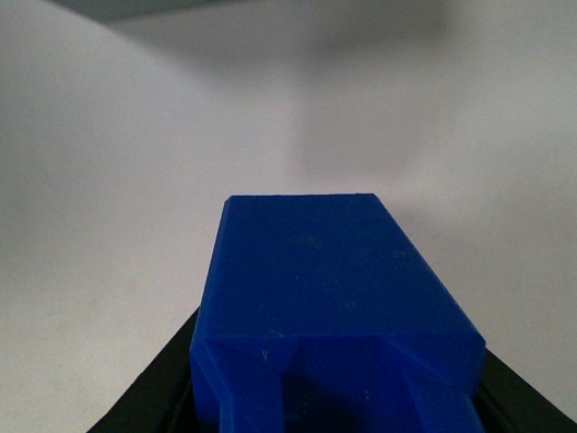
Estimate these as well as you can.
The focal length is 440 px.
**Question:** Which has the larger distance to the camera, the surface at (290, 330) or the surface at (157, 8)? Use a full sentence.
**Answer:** Of the two, the surface at (290, 330) and the surface at (157, 8), the farther is the surface at (157, 8).

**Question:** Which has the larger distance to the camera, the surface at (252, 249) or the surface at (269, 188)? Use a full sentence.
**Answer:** Of the two, the surface at (252, 249) and the surface at (269, 188), the farther is the surface at (269, 188).

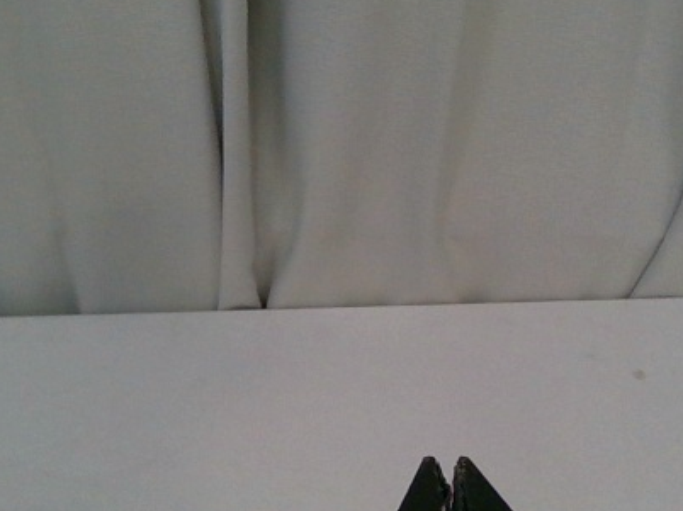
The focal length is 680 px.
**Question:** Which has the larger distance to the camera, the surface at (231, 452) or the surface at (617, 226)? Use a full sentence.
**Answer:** Of the two, the surface at (231, 452) and the surface at (617, 226), the farther is the surface at (617, 226).

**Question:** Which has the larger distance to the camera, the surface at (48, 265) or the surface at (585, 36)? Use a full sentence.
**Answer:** Of the two, the surface at (48, 265) and the surface at (585, 36), the farther is the surface at (48, 265).

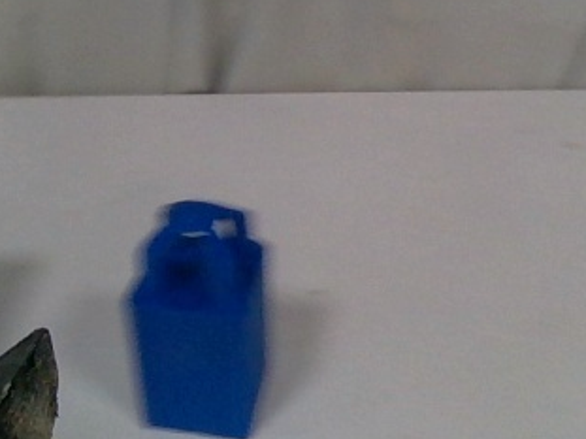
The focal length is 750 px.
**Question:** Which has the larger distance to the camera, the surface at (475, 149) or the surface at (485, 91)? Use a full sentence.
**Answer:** Of the two, the surface at (475, 149) and the surface at (485, 91), the farther is the surface at (485, 91).

